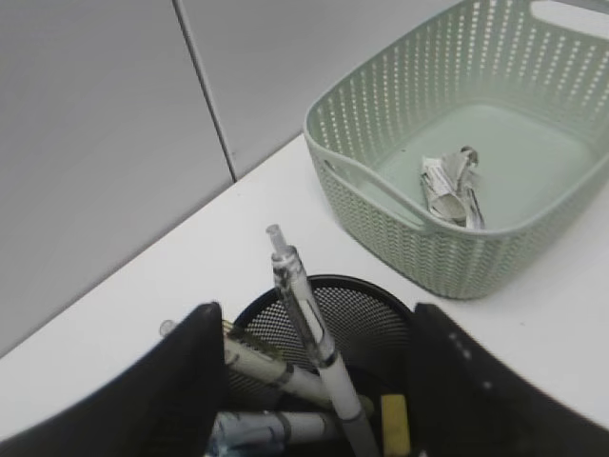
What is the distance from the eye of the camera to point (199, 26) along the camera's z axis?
0.30 meters

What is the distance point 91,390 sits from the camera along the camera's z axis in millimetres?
290

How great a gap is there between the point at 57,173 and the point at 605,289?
1.096ft

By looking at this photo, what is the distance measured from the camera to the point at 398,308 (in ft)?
0.62

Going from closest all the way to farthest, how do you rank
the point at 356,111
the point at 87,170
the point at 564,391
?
1. the point at 564,391
2. the point at 87,170
3. the point at 356,111

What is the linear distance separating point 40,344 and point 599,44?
0.43 metres

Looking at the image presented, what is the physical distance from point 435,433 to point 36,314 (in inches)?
11.88

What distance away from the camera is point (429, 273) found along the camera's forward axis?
0.27 metres

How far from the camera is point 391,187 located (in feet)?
0.76

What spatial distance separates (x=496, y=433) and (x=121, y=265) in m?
0.33

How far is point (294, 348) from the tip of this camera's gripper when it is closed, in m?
0.09

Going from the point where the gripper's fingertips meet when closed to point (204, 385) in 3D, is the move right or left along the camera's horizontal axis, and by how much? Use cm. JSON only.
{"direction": "left", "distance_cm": 2.4}

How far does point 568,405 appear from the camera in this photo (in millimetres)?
246

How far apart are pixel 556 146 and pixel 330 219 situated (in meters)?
0.18

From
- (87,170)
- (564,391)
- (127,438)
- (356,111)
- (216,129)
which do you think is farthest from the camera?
(216,129)

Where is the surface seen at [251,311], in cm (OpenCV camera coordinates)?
(-2.2, 4.2, 19.7)

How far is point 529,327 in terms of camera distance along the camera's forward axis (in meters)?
0.28

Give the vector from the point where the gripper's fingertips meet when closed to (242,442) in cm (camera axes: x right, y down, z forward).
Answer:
(-2.4, 4.8, 4.2)

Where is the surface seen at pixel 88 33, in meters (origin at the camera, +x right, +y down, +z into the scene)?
(-0.116, -0.096, 0.255)

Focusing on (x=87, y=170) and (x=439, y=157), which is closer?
(x=87, y=170)

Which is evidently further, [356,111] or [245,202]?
[245,202]

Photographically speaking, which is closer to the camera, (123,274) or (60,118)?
(60,118)

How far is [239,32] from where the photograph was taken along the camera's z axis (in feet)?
1.07

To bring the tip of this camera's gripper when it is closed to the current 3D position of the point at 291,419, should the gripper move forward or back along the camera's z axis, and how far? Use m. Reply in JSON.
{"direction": "forward", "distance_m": 0.055}

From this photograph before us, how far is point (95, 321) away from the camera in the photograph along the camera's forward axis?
32.2cm

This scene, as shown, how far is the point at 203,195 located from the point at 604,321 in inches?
11.22

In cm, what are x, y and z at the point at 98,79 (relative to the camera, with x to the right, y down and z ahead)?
(-11.8, -7.6, 27.0)
